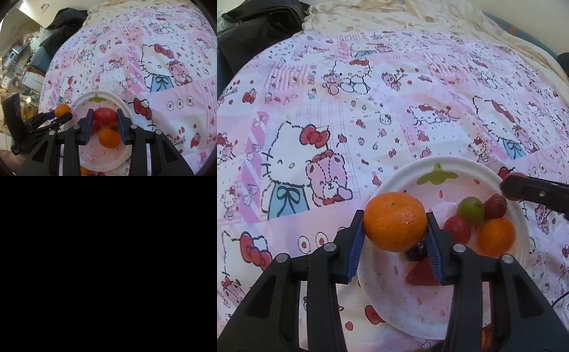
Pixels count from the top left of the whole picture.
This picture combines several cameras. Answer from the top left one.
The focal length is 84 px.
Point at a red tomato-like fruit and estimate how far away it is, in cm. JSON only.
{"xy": [105, 116], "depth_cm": 10.5}
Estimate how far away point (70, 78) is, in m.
0.31
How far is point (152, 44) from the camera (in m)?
0.18
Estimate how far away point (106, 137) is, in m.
0.13
